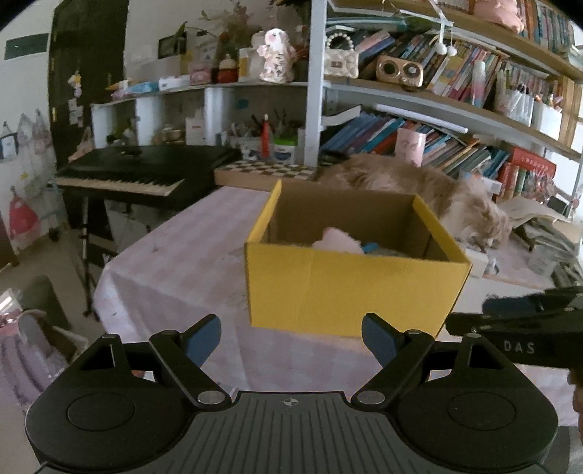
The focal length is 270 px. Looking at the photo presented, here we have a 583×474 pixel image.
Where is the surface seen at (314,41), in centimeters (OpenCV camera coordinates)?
(6.1, -59.5, 60.0)

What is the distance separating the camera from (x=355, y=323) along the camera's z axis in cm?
29.3

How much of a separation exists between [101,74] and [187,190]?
142.6 cm

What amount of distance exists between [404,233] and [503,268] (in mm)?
265

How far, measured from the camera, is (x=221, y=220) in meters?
0.556

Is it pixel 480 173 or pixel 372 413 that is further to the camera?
pixel 480 173

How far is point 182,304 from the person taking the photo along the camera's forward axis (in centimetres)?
35.4

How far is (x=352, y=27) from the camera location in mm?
581

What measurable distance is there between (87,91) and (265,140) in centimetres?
157.3

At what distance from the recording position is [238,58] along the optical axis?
74.6 centimetres

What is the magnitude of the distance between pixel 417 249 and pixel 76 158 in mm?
1933

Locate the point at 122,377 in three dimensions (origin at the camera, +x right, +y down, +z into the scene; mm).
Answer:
(-48, 36, 60)

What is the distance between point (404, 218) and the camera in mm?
436

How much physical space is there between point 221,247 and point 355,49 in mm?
692

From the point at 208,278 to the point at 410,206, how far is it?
346 mm

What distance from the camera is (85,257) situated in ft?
3.669

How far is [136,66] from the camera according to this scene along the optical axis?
1.051 metres

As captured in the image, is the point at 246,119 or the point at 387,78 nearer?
the point at 387,78

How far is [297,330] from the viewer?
0.309 m

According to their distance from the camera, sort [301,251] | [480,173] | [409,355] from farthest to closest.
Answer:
[480,173] → [301,251] → [409,355]

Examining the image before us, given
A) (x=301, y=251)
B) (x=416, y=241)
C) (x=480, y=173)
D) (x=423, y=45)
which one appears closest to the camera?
(x=301, y=251)

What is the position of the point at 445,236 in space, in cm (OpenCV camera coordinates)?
(19.2, -1.9, 30.4)

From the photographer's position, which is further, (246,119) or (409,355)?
(246,119)
